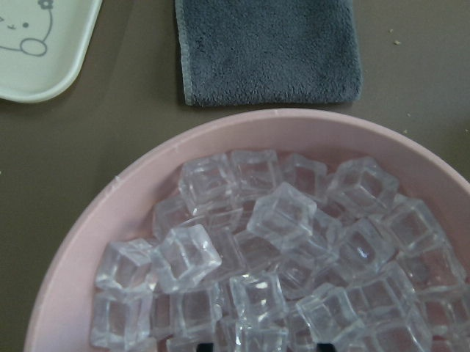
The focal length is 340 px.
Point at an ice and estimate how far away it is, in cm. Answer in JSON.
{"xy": [186, 256], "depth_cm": 16.5}
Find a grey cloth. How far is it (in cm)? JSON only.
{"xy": [252, 51], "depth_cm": 23.3}
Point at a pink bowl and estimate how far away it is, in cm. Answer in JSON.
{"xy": [328, 137], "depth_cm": 15.2}
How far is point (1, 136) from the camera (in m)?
0.226
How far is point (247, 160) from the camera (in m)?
0.167
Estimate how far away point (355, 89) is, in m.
0.231
